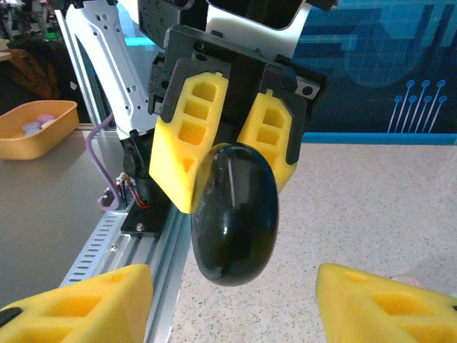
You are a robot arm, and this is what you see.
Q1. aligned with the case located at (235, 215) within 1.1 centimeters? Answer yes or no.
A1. No.

